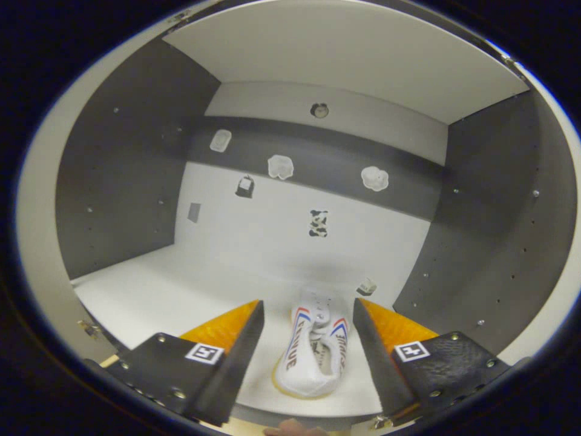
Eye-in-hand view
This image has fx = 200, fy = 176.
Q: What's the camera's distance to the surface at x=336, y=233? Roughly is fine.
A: 32cm
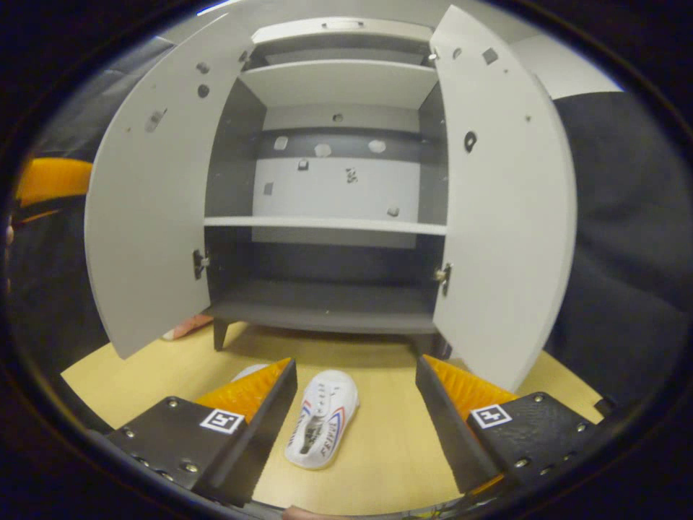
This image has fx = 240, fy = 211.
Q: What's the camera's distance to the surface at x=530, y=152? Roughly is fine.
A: 15cm
